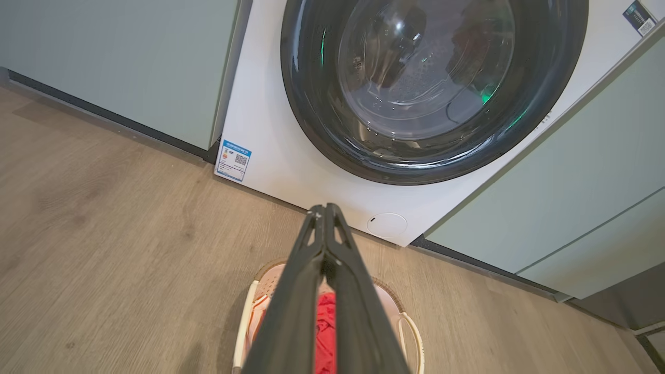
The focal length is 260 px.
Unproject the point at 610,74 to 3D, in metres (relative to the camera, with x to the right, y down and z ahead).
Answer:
(0.516, -0.195, 0.439)

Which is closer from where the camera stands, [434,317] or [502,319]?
[434,317]

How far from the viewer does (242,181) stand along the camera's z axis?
663 mm

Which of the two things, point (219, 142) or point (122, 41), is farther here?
point (219, 142)

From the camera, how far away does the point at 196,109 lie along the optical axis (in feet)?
1.805

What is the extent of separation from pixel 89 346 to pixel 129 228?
21.4 centimetres

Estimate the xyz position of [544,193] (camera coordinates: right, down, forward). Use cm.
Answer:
(54.6, 3.6, 63.8)

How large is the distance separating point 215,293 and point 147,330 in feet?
0.393

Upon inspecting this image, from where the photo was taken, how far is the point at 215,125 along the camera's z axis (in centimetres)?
57.0

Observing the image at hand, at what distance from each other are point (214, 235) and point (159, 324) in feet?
0.643

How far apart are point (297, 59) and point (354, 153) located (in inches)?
8.26

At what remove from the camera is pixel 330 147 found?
526 millimetres

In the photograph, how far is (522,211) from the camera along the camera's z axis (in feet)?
2.235

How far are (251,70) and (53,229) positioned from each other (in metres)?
0.468

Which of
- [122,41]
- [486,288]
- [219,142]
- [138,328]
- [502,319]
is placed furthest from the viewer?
[486,288]

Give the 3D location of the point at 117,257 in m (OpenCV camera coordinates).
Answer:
(-0.398, 0.145, 0.461)

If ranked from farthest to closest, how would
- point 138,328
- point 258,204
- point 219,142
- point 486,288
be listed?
1. point 486,288
2. point 258,204
3. point 219,142
4. point 138,328

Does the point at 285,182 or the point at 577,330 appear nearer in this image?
the point at 285,182

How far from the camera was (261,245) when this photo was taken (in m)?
0.608

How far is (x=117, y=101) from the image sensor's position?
1.817 ft

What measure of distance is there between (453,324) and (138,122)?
973 millimetres

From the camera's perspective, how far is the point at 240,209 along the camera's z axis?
0.653 m

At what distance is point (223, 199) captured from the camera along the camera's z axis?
0.651 meters
